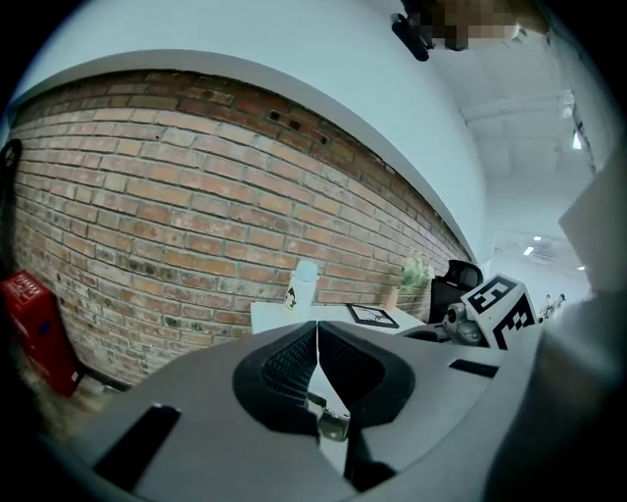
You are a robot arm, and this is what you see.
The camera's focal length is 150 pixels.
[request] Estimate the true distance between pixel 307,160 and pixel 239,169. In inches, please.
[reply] roughly 8.8 in
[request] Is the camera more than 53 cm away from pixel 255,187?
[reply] nope
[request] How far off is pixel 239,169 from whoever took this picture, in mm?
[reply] roughly 380 mm
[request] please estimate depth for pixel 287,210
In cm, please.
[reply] roughly 46.5 cm
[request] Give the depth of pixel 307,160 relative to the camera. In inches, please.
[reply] roughly 18.1 in
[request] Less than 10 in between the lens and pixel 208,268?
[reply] nope
